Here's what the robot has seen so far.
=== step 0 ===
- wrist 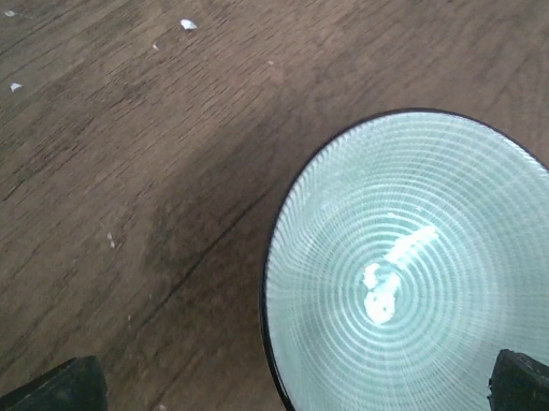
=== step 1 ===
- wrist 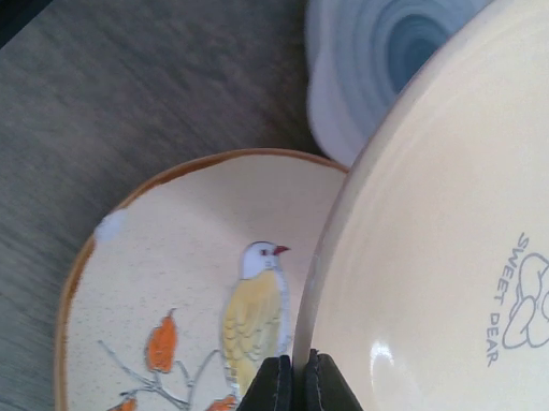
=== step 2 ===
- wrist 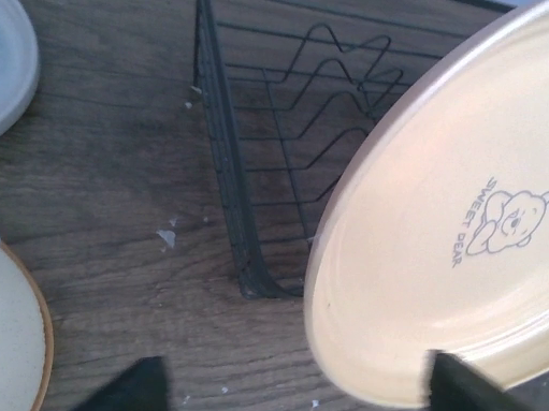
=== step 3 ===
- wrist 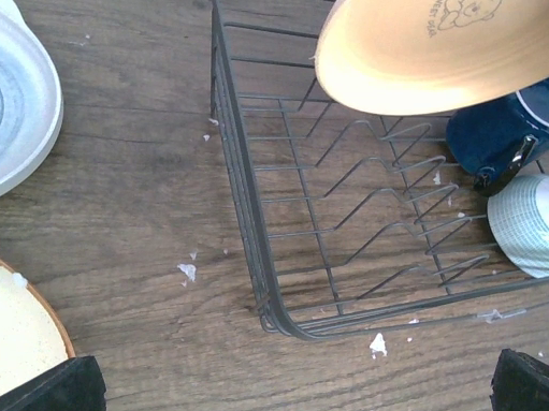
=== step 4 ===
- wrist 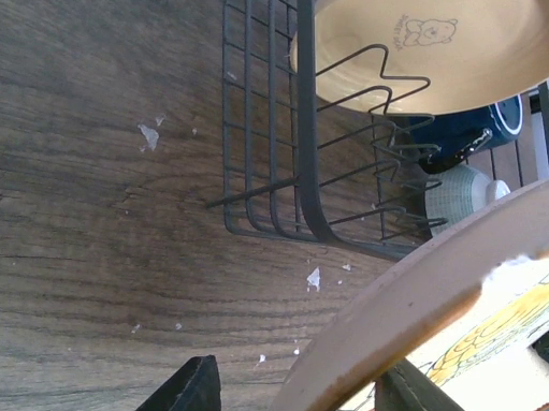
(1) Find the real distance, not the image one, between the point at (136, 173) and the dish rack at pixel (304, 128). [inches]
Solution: 5 in
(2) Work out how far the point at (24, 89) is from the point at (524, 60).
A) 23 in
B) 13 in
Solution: B) 13 in
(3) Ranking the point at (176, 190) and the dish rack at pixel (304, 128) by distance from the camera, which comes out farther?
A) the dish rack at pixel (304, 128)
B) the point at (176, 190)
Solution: B) the point at (176, 190)
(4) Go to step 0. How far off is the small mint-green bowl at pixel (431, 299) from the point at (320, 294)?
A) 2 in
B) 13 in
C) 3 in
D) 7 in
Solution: A) 2 in
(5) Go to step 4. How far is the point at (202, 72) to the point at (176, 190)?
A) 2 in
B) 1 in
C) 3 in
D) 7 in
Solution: C) 3 in
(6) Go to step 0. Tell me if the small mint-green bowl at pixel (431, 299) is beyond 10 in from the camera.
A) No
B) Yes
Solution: A) No
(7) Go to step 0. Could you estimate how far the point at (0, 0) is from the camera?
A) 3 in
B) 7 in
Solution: B) 7 in
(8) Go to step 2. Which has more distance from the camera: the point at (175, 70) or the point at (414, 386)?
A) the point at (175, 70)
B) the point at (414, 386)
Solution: A) the point at (175, 70)
